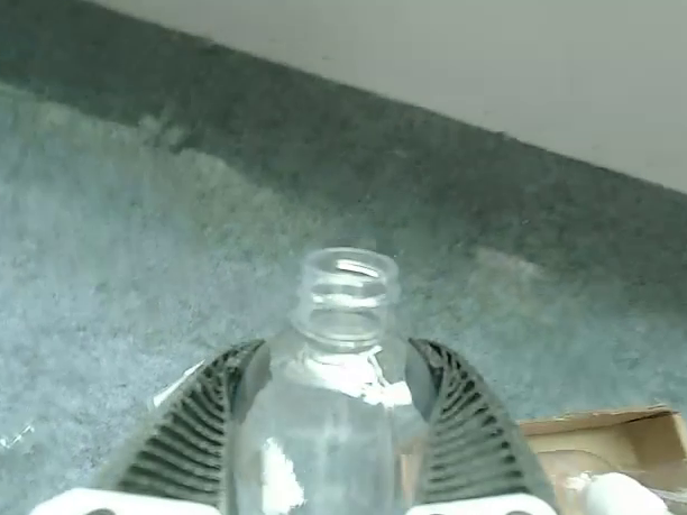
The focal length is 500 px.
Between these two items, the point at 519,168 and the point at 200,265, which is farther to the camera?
the point at 519,168

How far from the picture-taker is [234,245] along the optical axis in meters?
0.342

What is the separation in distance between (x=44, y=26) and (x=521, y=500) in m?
0.477

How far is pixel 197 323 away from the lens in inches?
12.61

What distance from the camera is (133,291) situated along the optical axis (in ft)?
1.072

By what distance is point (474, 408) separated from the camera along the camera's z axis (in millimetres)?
95

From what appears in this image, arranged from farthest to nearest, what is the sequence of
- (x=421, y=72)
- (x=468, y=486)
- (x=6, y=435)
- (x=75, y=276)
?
(x=421, y=72), (x=75, y=276), (x=6, y=435), (x=468, y=486)

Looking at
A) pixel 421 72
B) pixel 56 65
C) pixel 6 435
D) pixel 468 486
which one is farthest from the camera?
pixel 56 65

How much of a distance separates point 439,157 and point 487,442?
12.24 inches

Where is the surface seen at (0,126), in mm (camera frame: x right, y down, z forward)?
(-247, -94, 369)

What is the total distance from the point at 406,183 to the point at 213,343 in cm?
17.3

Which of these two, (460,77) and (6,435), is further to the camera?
(460,77)

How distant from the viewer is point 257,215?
352 mm

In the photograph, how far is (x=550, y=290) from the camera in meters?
0.340

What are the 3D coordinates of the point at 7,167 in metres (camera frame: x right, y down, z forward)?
(-0.233, -0.062, 0.357)

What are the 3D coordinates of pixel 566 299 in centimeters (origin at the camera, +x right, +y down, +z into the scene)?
(15.0, 2.8, 33.8)

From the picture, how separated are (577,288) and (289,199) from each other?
8.17 inches

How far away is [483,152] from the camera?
379 mm

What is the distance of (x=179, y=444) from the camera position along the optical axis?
0.276ft

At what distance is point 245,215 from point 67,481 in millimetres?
187

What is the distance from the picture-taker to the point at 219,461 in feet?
0.279

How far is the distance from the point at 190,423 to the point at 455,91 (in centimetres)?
33.1

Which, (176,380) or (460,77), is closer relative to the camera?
(176,380)
